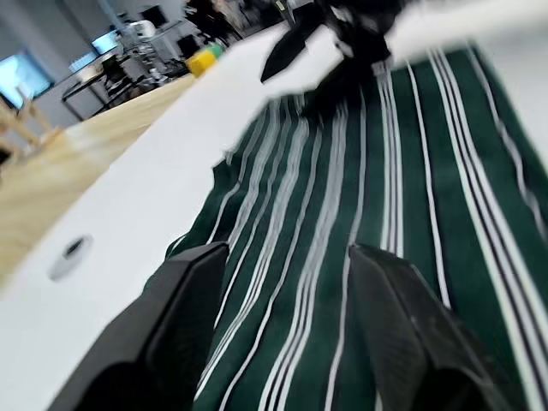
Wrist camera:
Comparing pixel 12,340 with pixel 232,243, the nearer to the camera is pixel 232,243.
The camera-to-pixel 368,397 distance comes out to 10.9 cm.
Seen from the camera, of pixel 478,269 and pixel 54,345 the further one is pixel 54,345.
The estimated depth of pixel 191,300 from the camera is 6.8 cm.
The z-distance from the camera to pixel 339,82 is 27.7 cm.
